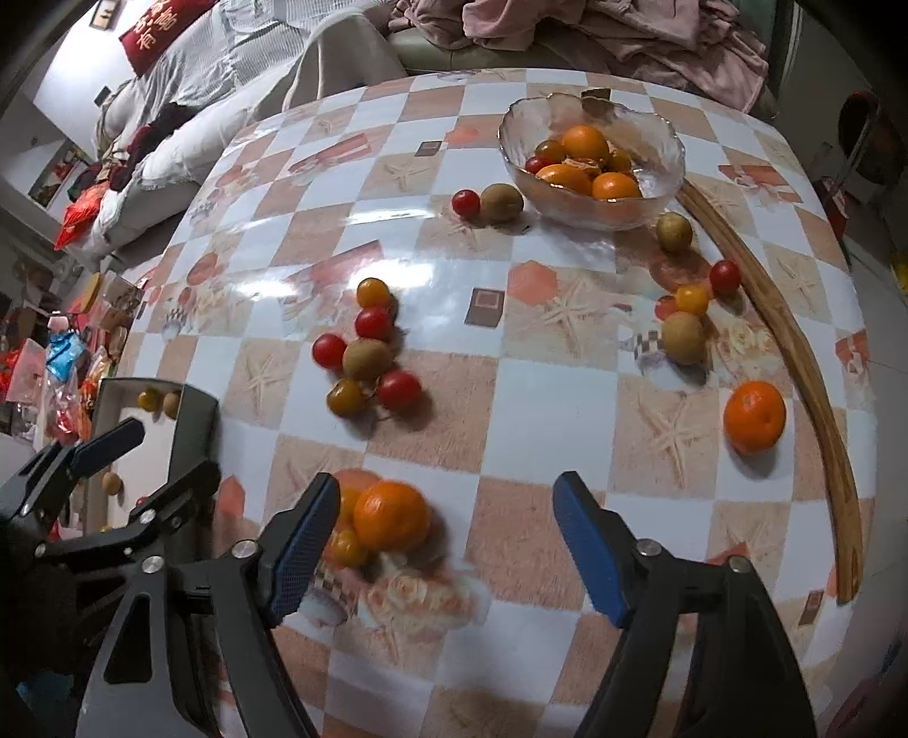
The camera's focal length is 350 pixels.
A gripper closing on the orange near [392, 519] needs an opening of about 3.6 cm.
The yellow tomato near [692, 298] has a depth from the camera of 15.3 cm.
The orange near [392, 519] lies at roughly 14.7 cm from the camera.
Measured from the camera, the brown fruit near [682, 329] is 14.8 cm away.
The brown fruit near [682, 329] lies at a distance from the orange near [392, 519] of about 17.1 cm.
